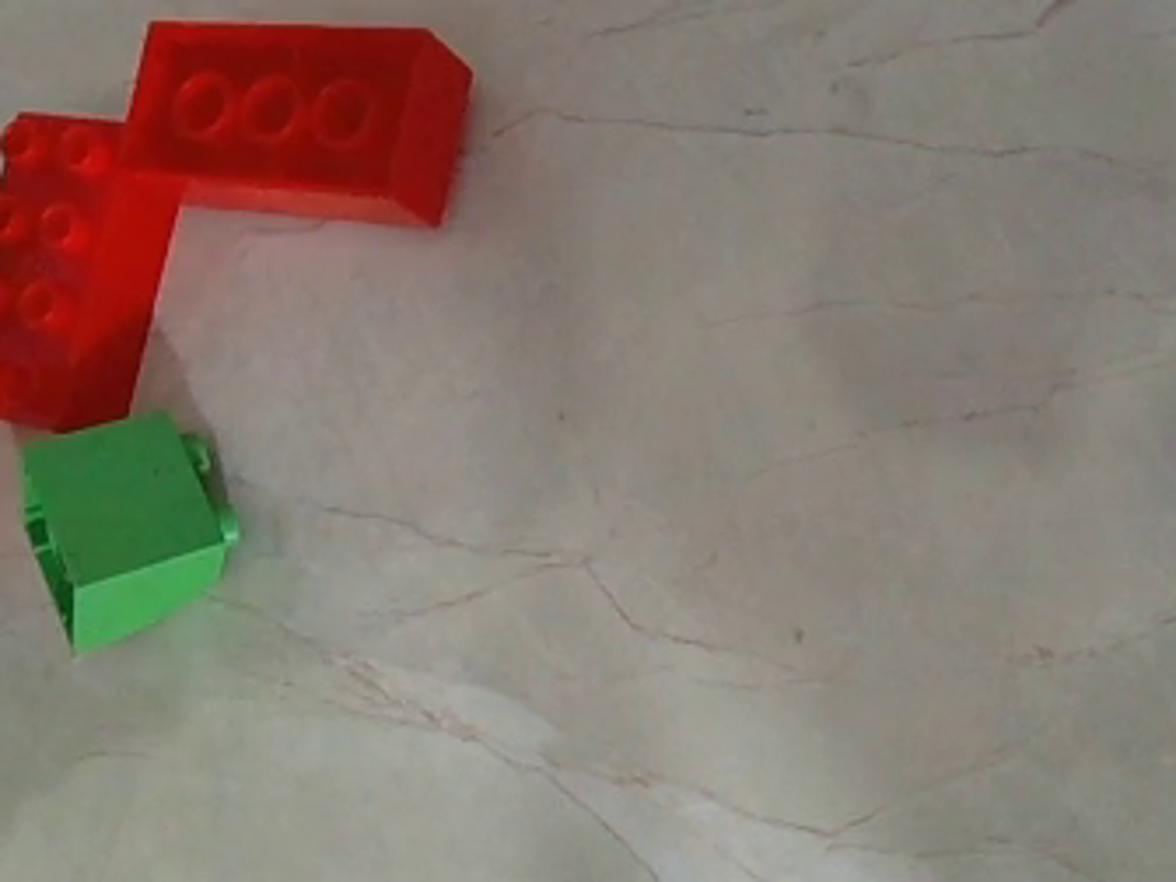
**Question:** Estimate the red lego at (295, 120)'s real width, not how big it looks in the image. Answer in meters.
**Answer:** 0.034 m

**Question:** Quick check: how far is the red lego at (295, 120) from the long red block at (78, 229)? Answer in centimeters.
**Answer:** 5.0 cm

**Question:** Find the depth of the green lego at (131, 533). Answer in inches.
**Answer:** 10.0 in

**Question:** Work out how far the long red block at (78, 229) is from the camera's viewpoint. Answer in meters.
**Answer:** 0.268 m

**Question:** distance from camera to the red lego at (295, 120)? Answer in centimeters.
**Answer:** 25.5 cm

